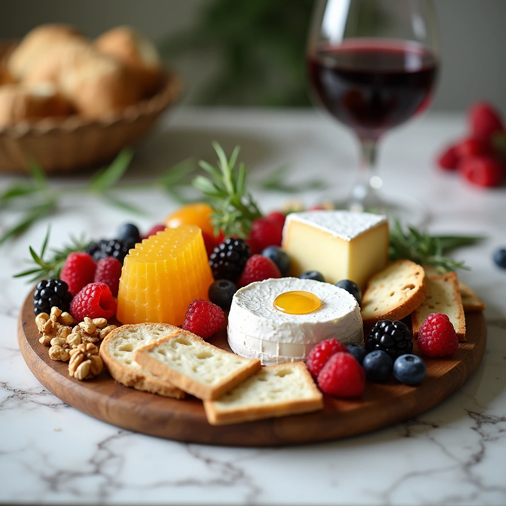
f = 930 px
Please tell me how long the soft white-rind cheese at [289, 328] is. (Unit: centimeters) Roughly is fine.
7 centimetres
How much distance separates the camera from the soft white-rind cheese at [289, 328] in centimeters? Roughly is fine.
47 centimetres
